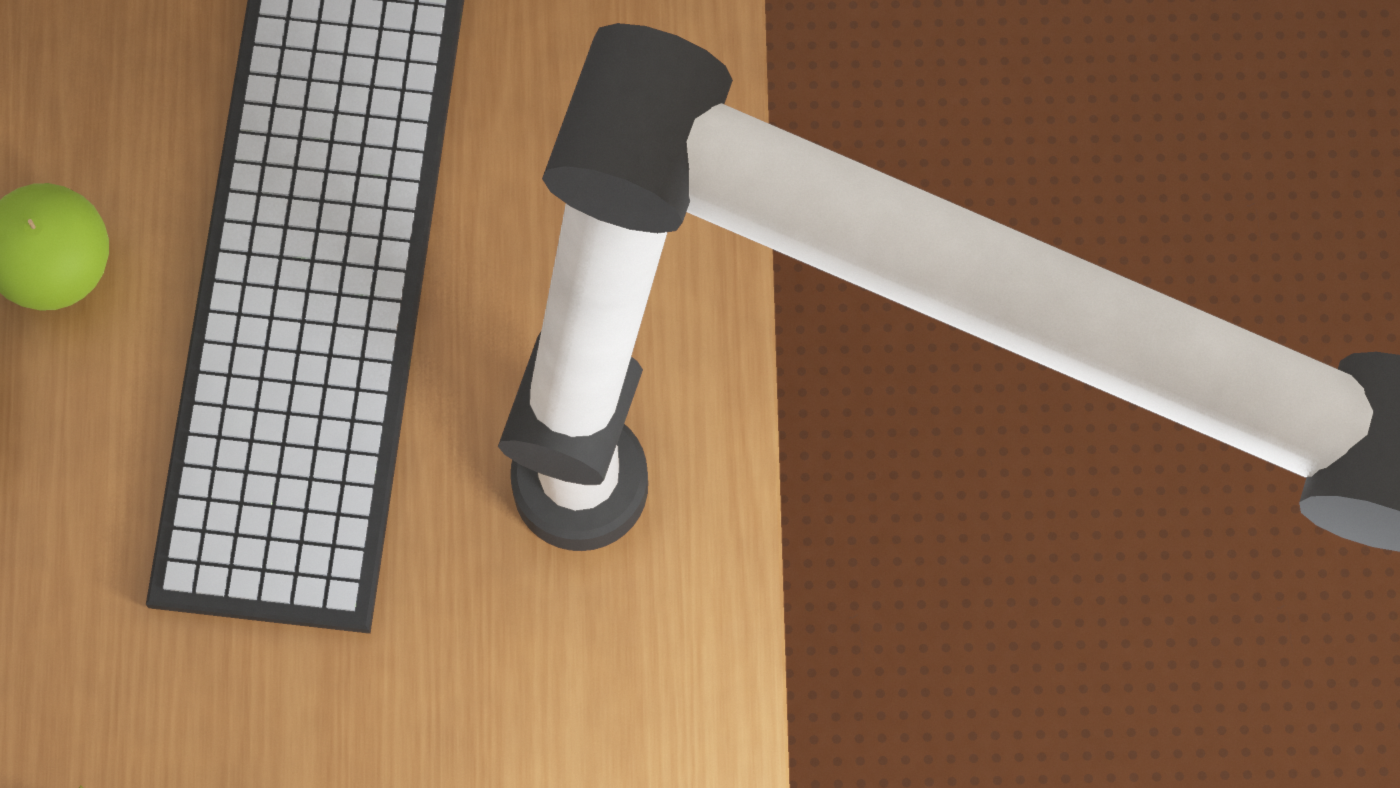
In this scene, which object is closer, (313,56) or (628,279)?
(628,279)

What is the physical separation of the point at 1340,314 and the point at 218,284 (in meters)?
1.141

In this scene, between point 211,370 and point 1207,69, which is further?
point 1207,69

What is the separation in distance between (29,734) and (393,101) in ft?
1.418

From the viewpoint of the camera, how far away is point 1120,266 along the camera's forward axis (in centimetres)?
279.0

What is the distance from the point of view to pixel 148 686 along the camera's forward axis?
1928 mm

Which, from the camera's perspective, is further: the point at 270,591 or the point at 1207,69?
the point at 1207,69

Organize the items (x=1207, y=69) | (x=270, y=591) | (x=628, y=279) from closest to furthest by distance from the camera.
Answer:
(x=628, y=279), (x=270, y=591), (x=1207, y=69)

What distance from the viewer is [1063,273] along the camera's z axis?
137.1 centimetres

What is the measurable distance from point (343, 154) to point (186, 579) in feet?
0.899

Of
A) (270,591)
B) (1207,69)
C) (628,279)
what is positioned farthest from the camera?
(1207,69)

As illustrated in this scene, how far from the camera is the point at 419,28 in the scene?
2.028 metres

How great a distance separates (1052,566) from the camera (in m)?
2.715

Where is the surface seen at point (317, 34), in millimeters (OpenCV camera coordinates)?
(-232, -218, 2030)

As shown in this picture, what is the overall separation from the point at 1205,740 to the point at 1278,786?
68 millimetres

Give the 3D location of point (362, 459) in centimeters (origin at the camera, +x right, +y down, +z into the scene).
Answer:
(-19.7, 3.8, 195.0)

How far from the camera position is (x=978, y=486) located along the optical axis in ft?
8.973

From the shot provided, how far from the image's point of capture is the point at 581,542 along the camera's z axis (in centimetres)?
192.8

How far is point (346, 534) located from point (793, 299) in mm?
905

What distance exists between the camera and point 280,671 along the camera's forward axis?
6.334 ft

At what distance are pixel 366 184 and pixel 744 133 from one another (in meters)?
0.677

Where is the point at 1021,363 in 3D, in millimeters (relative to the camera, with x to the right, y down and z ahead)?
(266, -25, 2765)

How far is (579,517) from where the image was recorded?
1921mm
